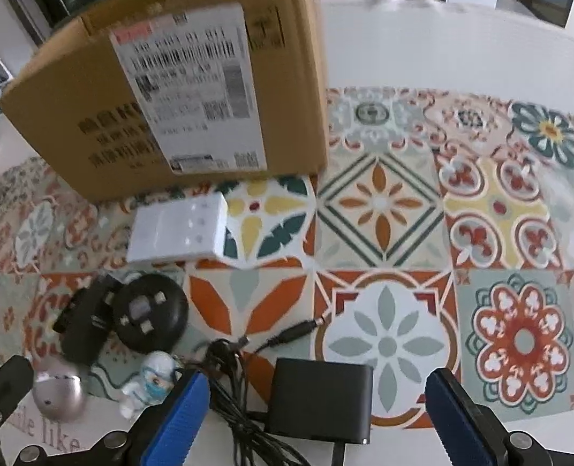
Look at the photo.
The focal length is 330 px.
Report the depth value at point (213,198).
9.3 in.

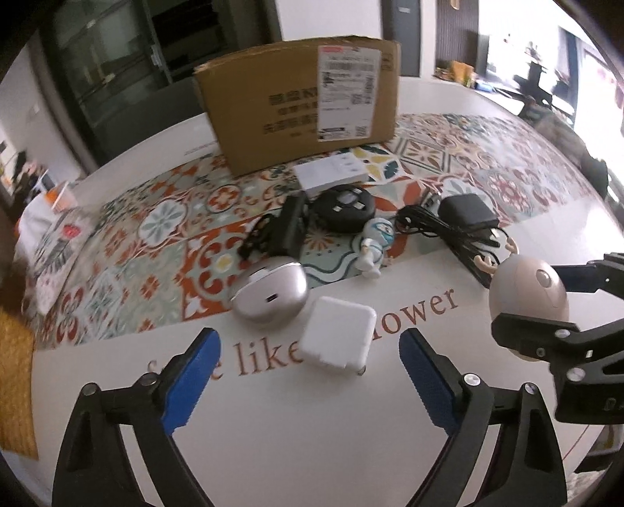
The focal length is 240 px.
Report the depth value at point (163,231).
10.2 in.

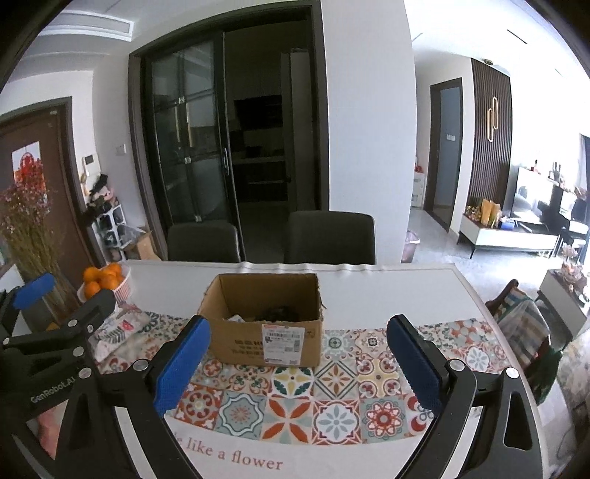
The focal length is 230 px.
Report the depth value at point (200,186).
66.1 in.

